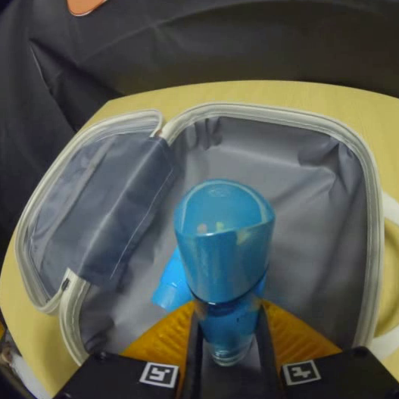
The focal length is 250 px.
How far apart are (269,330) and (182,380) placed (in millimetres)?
49

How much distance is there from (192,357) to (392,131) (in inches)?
16.70

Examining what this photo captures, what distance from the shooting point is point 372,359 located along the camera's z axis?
2.05 inches

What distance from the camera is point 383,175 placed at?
256 mm

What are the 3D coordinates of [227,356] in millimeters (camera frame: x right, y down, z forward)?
(15, 111, 125)

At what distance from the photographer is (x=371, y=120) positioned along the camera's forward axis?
321 mm

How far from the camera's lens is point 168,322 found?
0.348 feet

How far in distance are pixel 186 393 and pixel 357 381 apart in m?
0.06

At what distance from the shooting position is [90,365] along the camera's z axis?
6.2 centimetres

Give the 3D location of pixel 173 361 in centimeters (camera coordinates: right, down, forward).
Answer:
(-1.2, 6.8, 7.4)

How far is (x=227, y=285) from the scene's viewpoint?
0.273ft

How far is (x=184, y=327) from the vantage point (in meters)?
0.10

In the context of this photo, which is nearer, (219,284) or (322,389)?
(322,389)

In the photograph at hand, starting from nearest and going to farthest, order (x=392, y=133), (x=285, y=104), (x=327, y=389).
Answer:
(x=327, y=389), (x=392, y=133), (x=285, y=104)

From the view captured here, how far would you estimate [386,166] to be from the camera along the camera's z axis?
0.26m

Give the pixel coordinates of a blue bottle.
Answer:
(223, 251)

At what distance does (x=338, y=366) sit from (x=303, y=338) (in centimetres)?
2.9

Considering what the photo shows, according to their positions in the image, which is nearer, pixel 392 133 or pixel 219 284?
pixel 219 284
